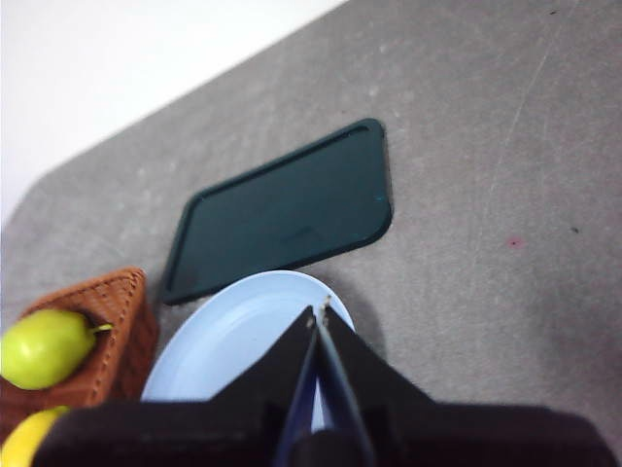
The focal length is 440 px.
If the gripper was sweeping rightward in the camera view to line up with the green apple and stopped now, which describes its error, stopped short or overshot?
overshot
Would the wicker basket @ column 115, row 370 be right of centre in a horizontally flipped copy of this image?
yes
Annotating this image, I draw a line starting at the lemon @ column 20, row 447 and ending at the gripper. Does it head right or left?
right
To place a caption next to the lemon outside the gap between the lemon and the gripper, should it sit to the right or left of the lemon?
left
